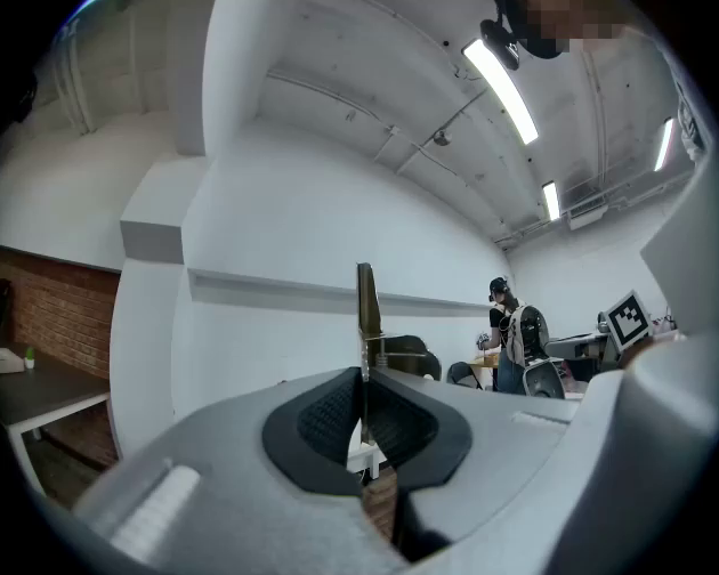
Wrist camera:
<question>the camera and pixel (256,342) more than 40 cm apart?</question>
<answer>Yes</answer>
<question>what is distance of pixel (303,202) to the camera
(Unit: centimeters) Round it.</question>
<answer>115</answer>
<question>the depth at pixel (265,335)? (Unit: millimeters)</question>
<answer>978</answer>
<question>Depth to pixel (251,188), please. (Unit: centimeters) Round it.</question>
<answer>97</answer>
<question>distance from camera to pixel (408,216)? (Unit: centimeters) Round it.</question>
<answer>176</answer>
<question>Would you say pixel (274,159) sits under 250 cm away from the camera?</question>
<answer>Yes</answer>
